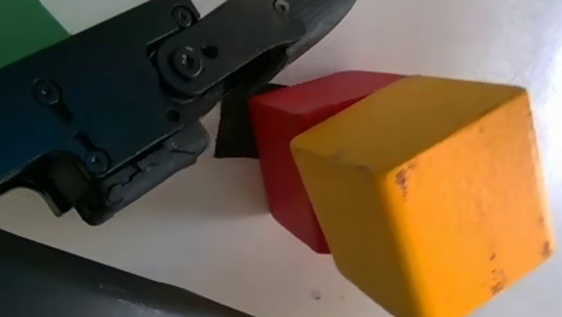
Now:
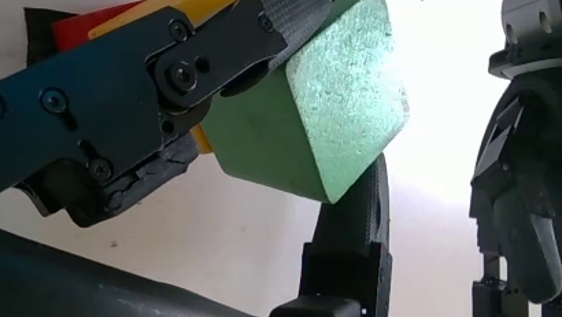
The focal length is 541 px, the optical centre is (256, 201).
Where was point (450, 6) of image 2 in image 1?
out of view
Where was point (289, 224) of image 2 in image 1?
out of view
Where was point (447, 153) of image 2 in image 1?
out of view
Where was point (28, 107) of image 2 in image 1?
on the gripper
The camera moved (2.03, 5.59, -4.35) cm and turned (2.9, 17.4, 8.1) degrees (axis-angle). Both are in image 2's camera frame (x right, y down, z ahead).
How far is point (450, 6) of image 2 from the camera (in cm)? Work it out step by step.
In image 1: out of view, so can't triangulate
Estimated depth ≈ 41.3 cm
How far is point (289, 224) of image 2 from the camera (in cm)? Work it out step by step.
In image 1: out of view, so can't triangulate
Estimated depth ≈ 34.7 cm
